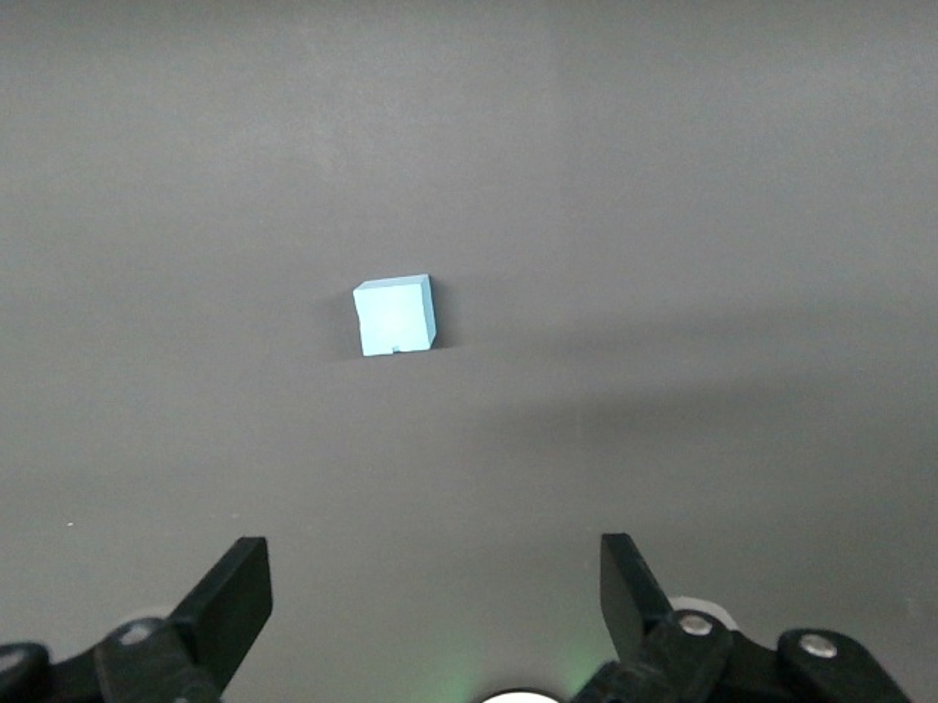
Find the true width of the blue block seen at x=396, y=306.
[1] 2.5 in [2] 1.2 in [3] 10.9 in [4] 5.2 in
1

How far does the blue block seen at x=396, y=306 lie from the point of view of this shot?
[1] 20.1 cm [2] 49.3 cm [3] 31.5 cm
2

